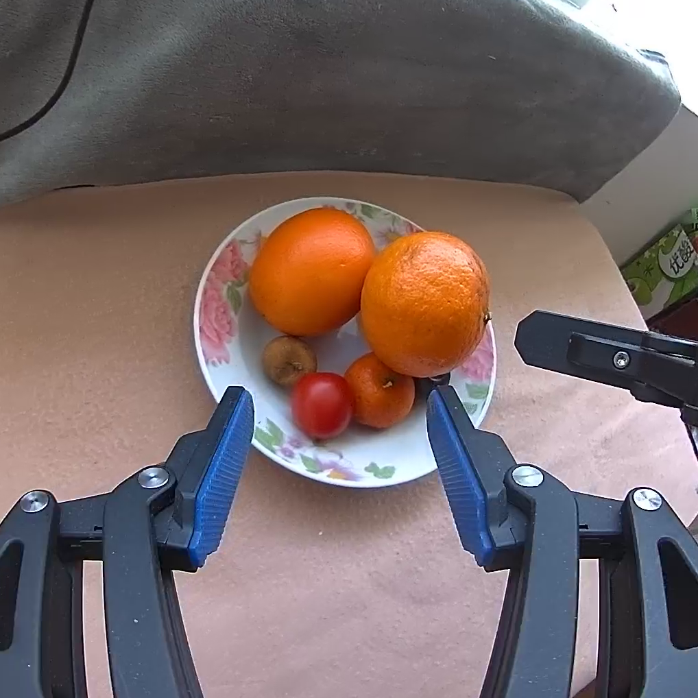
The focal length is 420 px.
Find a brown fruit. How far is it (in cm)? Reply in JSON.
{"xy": [289, 360], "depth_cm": 21.4}
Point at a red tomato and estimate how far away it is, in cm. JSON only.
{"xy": [322, 404], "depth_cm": 19.7}
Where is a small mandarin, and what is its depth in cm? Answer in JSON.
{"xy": [382, 391], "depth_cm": 21.1}
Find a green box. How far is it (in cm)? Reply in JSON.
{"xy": [679, 260], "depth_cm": 58.9}
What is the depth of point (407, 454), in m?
0.209
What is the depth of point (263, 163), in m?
0.277
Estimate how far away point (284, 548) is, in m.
0.185
